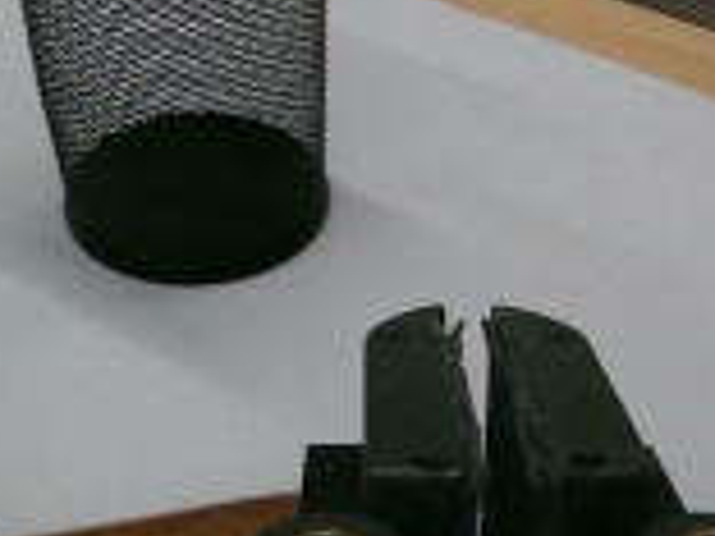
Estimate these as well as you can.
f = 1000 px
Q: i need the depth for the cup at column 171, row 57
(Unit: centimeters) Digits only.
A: 24.6
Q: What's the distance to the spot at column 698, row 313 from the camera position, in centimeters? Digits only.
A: 29.1
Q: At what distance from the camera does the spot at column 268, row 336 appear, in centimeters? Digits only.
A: 27.7
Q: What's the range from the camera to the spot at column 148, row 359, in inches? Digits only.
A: 10.6
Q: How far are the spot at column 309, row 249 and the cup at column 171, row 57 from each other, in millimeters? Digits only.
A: 81
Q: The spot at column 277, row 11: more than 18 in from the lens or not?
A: no
